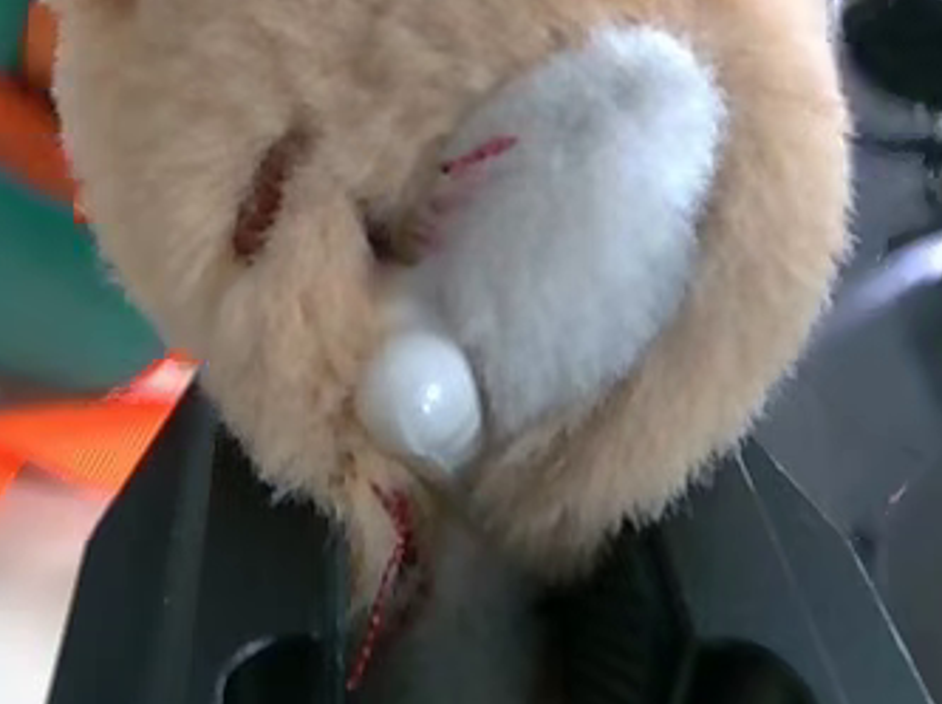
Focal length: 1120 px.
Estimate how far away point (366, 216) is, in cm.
6.6
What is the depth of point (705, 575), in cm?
6.2
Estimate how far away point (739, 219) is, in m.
0.062
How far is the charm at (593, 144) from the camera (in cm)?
6.6
